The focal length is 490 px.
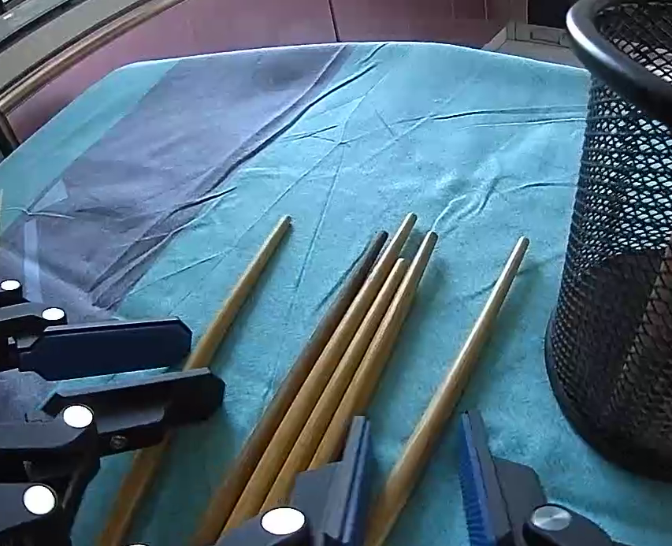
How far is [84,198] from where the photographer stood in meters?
0.262

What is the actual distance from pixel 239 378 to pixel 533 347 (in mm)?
91

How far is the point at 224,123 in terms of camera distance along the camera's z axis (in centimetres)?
27.6

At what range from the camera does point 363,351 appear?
0.141m

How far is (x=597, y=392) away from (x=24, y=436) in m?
0.132

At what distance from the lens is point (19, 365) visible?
0.405 feet

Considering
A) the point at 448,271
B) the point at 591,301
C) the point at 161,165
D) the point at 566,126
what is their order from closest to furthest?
1. the point at 591,301
2. the point at 448,271
3. the point at 566,126
4. the point at 161,165

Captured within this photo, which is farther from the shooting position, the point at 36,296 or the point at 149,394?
the point at 36,296

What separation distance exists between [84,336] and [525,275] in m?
0.143

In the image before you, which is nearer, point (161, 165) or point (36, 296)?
point (36, 296)

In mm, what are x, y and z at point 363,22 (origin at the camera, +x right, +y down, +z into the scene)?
(48, -622, 1088)

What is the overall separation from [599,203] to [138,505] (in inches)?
5.66

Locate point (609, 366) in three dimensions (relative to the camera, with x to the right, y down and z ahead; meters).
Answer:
(0.059, 0.020, 0.092)

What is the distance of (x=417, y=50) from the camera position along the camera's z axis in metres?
0.273

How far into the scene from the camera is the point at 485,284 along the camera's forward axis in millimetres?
152

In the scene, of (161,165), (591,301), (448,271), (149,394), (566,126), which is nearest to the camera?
(591,301)

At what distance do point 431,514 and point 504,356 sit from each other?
5.1 centimetres

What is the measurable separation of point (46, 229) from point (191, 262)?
0.429 ft

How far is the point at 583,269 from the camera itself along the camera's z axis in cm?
9.5

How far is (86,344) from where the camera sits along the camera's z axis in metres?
0.136

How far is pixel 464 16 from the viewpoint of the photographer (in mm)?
1614

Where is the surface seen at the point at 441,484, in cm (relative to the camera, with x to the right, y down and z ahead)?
(2.5, 5.3, 11.1)

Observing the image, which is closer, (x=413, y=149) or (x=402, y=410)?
(x=402, y=410)
